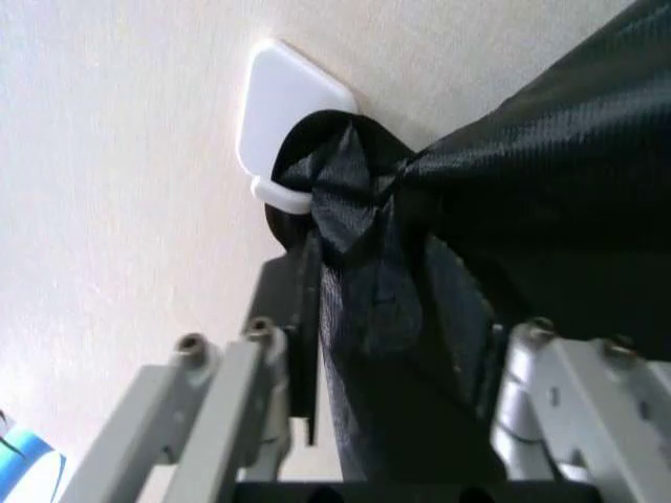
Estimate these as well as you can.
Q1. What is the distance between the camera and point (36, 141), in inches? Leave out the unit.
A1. 8.3

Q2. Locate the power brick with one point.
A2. not in this picture

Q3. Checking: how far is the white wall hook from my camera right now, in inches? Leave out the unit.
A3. 5.9

